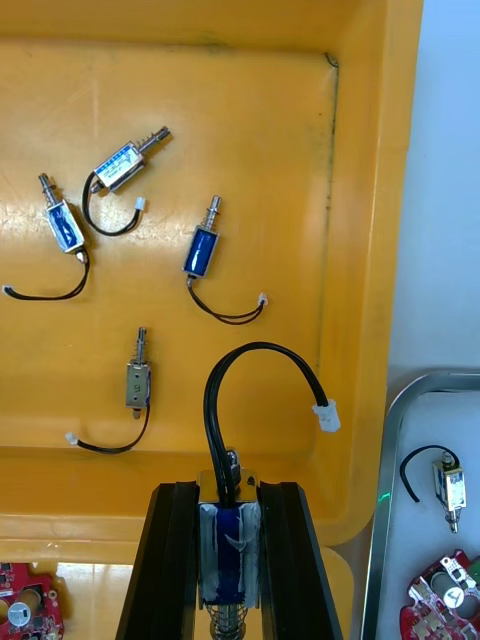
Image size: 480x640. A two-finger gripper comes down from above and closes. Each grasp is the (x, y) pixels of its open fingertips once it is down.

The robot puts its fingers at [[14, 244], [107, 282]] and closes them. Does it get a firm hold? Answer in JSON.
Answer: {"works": false, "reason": "slips"}

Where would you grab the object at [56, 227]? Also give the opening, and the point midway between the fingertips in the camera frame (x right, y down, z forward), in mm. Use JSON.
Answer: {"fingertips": [[38, 230], [91, 206]], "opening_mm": 38, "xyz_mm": [-107, -59, 251]}

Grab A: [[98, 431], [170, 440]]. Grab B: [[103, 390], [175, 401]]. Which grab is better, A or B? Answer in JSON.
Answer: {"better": "B", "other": "misses"}

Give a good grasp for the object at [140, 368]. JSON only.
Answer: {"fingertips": [[112, 367], [167, 368]]}

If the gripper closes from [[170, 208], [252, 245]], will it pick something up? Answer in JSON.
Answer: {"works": true}

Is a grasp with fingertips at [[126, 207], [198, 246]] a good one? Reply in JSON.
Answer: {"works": false, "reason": "finger_hits_object"}

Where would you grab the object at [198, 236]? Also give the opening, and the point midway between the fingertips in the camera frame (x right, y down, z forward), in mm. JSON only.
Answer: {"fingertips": [[179, 227], [234, 247]], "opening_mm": 37, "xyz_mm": [-15, -47, 254]}

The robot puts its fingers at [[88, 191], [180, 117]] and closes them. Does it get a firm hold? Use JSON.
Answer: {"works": true}

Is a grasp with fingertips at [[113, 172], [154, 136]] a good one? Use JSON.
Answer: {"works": false, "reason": "too_narrow"}

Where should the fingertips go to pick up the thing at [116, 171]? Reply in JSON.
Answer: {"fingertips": [[118, 134], [154, 180]]}

